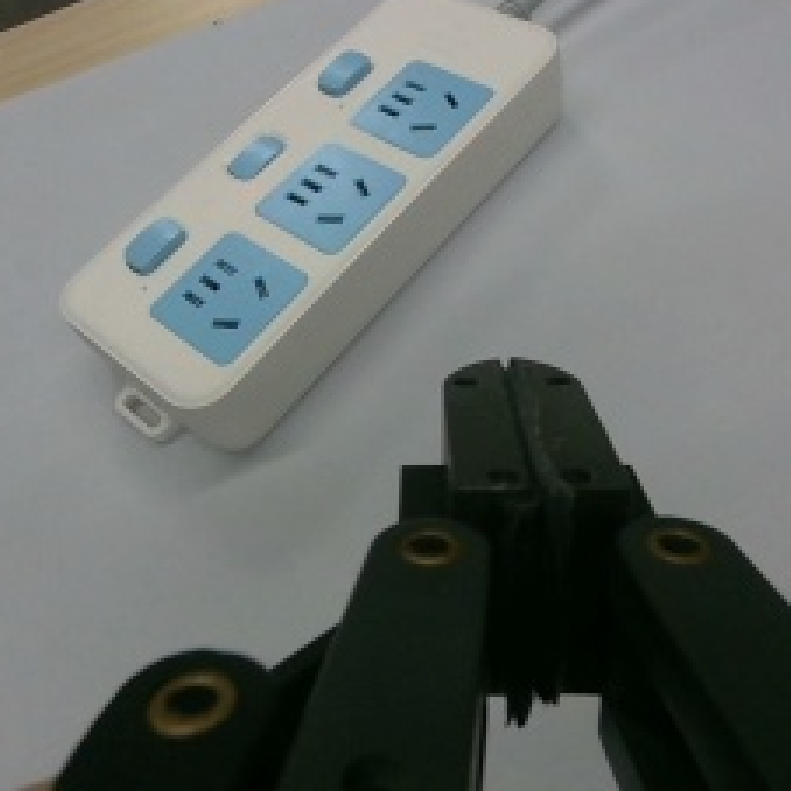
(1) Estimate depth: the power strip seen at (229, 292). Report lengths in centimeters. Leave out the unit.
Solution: 20.6
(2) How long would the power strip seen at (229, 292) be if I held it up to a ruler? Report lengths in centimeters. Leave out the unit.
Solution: 17.5
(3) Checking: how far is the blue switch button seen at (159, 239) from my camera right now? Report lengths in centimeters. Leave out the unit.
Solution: 21.7
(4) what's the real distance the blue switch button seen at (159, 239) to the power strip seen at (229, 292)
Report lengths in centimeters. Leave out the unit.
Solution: 3.1
